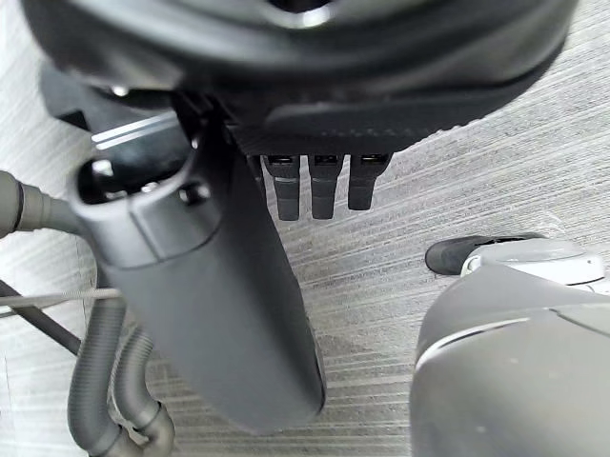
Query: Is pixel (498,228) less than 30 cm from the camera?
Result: no
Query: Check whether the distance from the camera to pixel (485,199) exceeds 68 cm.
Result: no
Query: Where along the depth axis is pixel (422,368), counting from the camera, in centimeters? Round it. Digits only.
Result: 16
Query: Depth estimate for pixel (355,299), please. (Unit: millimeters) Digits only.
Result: 637
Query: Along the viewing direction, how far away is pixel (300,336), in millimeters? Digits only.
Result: 76
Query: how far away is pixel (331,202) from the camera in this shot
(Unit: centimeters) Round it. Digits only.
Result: 17
